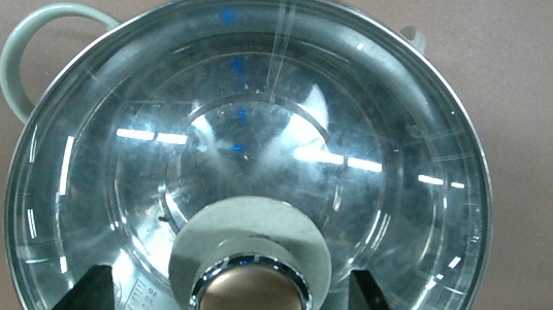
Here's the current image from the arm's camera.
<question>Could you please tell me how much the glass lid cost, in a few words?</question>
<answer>Can't tell from the photo.</answer>
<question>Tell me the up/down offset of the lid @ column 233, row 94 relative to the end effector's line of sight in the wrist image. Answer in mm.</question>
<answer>up: 83 mm</answer>
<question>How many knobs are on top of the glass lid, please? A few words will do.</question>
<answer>Just one knob.</answer>
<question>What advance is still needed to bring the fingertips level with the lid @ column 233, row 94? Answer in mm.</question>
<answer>109 mm</answer>
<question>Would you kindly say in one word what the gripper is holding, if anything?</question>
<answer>Nothing</answer>
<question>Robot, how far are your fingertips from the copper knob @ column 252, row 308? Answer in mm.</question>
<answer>24 mm</answer>
